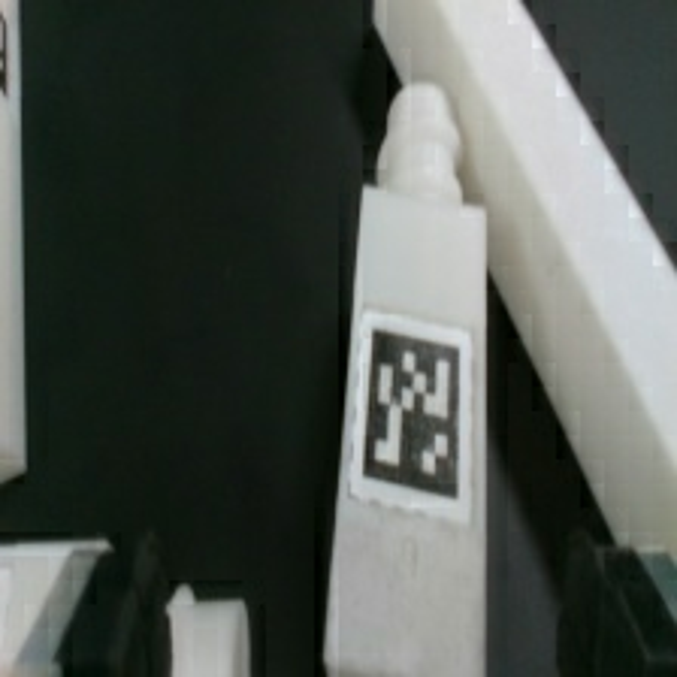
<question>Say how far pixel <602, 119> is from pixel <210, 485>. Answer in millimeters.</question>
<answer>141 mm</answer>
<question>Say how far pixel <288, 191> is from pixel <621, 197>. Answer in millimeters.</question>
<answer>92 mm</answer>
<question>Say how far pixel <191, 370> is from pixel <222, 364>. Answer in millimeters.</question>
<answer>9 mm</answer>
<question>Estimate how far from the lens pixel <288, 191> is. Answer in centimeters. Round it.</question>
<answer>15 cm</answer>
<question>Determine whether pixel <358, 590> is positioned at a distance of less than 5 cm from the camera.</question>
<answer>No</answer>
